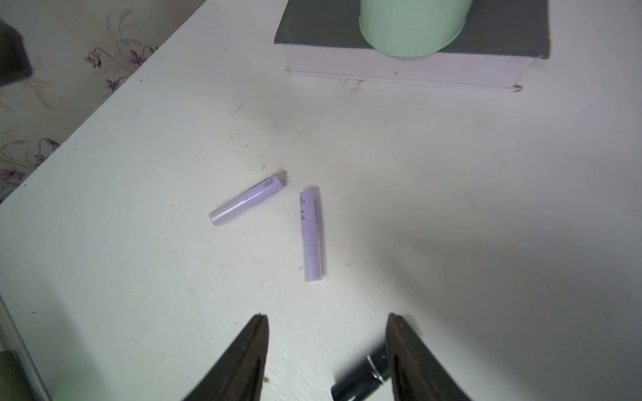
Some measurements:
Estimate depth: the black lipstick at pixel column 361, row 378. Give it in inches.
6.8
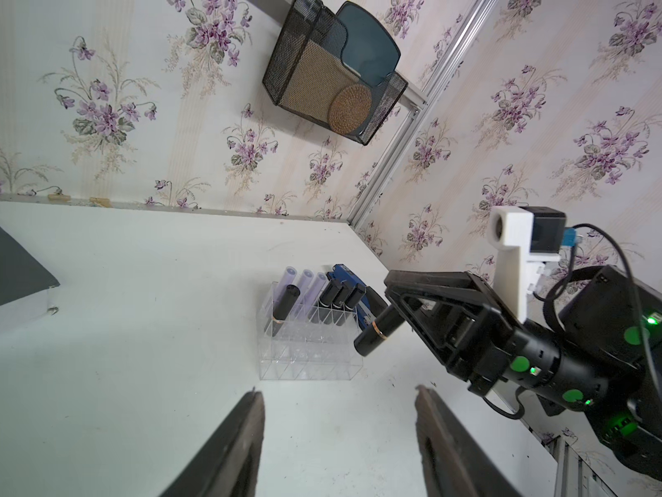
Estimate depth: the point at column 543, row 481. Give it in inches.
18.9
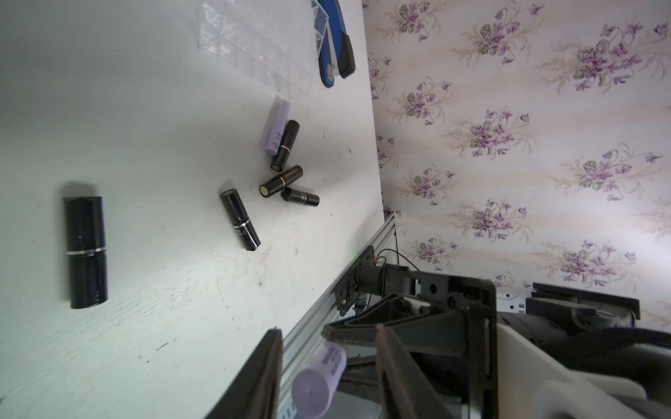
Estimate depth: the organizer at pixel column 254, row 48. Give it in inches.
12.5
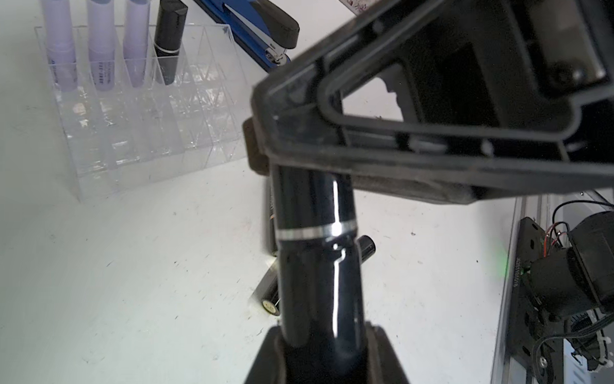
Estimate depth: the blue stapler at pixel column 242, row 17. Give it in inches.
16.1
